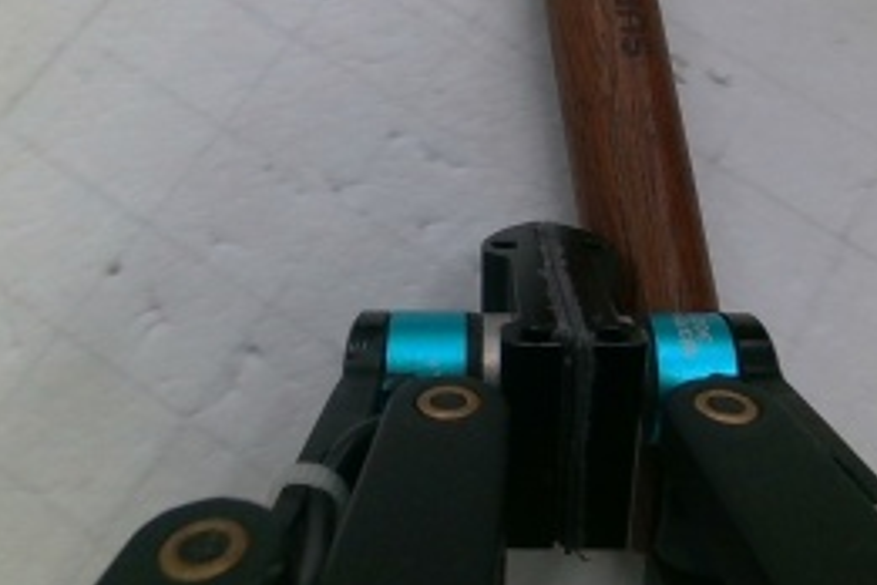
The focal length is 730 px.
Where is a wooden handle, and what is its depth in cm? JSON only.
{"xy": [630, 166], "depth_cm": 9.2}
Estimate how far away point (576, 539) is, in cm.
7.7
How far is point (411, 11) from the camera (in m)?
0.13
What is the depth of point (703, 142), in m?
0.12
